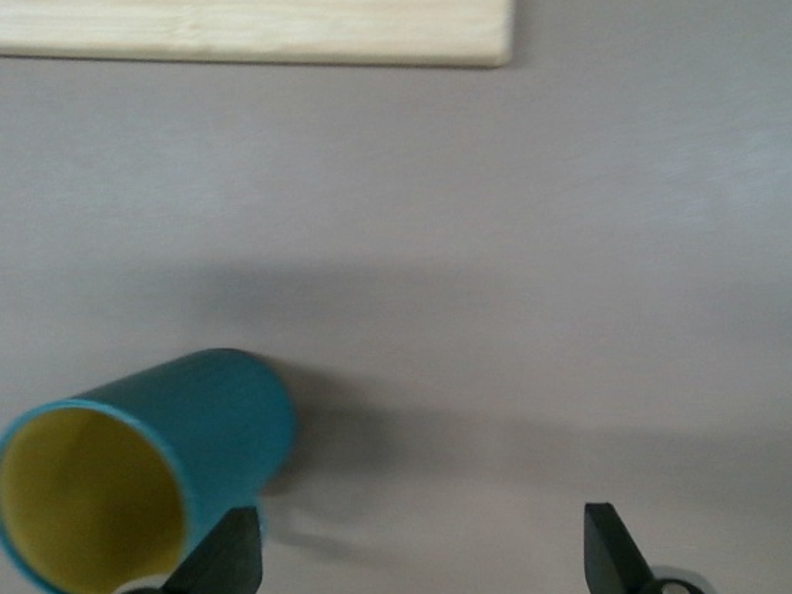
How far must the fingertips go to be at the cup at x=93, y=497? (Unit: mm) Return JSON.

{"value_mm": 159}

